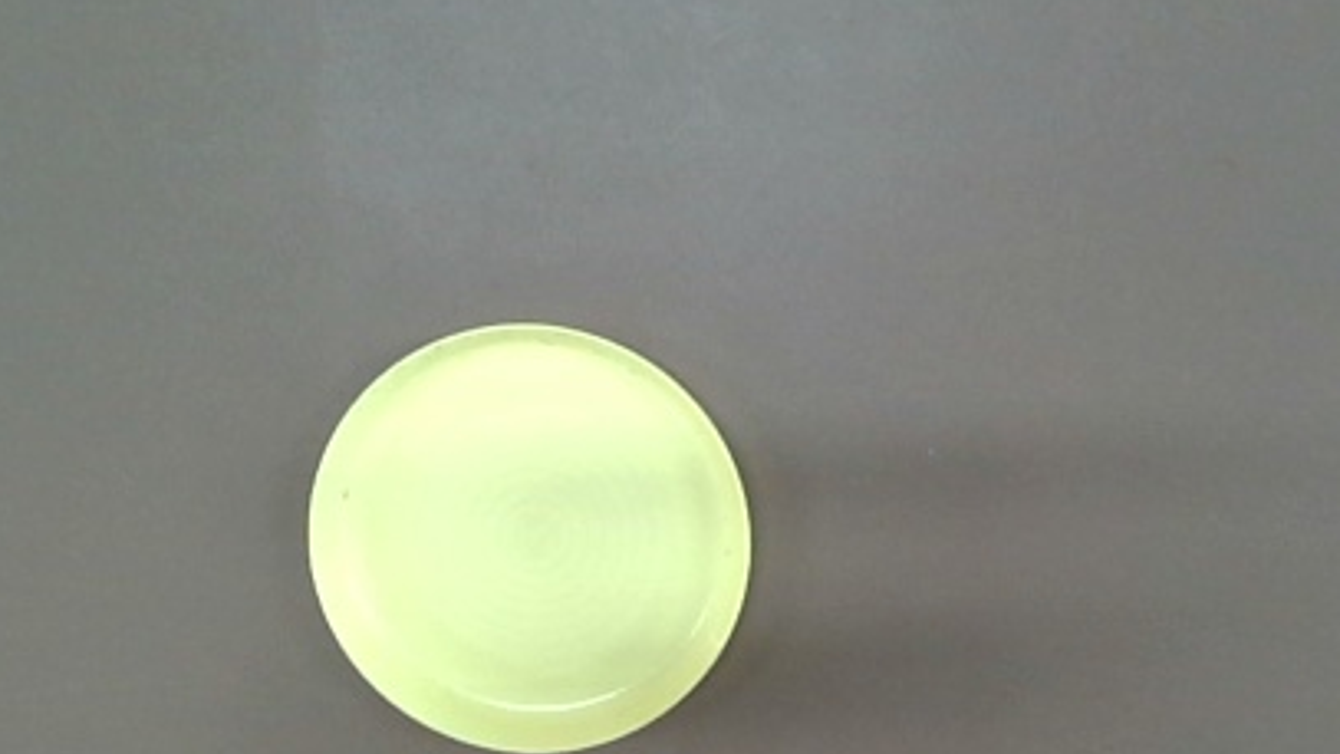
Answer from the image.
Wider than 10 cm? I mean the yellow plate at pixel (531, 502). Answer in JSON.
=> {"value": true}
